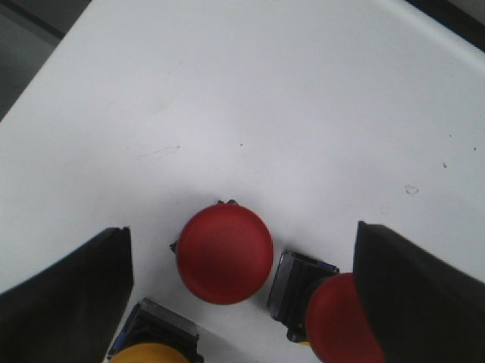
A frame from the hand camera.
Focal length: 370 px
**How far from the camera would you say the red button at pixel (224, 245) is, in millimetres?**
147mm

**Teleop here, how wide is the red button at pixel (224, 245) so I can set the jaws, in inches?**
1.5in

